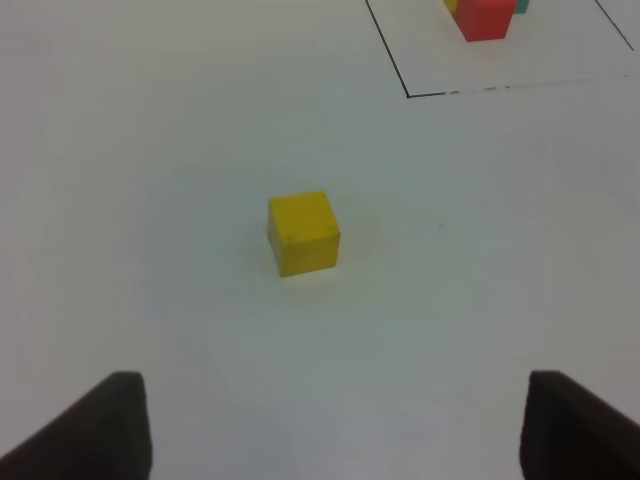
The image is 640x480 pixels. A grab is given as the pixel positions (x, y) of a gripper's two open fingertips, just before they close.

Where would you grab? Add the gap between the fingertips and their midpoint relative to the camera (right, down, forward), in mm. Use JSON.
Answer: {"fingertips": [[258, 252], [344, 235]], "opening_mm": 62, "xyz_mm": [-11, 5, 423]}

